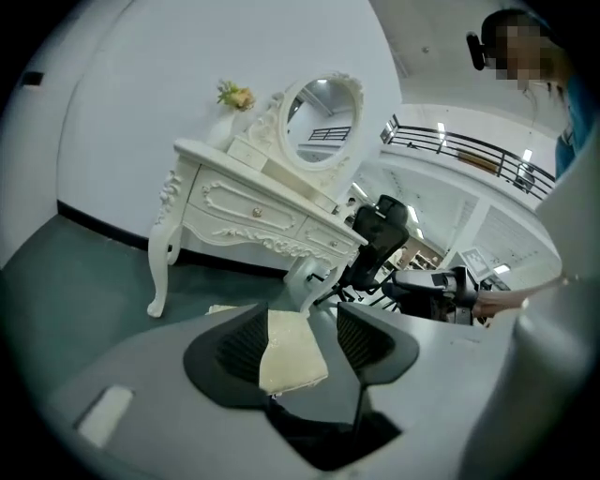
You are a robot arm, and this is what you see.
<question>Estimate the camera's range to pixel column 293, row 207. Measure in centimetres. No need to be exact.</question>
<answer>49</answer>
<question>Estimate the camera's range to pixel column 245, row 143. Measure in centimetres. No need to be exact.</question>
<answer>51</answer>
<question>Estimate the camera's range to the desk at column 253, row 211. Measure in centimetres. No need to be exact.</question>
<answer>41</answer>
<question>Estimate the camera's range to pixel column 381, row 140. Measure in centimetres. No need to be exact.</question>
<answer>261</answer>
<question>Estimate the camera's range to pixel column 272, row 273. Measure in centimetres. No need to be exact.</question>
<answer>124</answer>
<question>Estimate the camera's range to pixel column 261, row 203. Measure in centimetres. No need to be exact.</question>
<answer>42</answer>
